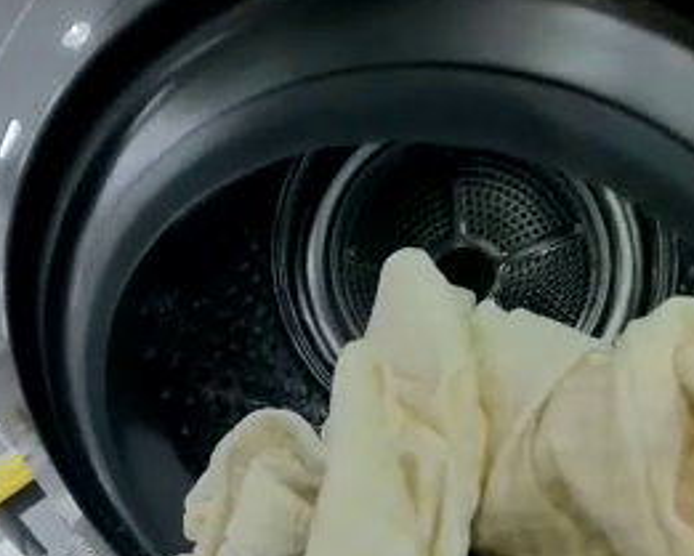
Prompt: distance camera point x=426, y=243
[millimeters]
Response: 543 mm

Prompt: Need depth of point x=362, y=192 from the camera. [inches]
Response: 21.5 in

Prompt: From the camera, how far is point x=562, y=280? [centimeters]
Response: 49.4 cm

